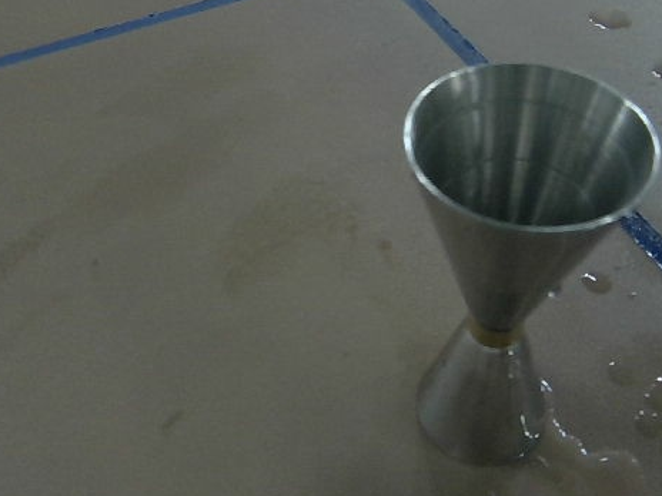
How far is pixel [637, 301] from where the picture was taken? Tell me briefly.
The camera's distance to pixel [637, 301] comes out to 9.1 inches.
Pixel [355, 114] — depth? Tell me briefly.
In camera coordinates, pixel [355, 114] has a depth of 12.1 inches.
Which of pixel [283, 408] or pixel [9, 235] is the shorter distance from the camera? Use a full sentence.
For pixel [283, 408] versus pixel [9, 235], closer to the camera is pixel [283, 408].
How far away from the viewer does pixel [207, 429] sit? Tell me briefly.
The camera is separated from pixel [207, 429] by 8.6 inches.
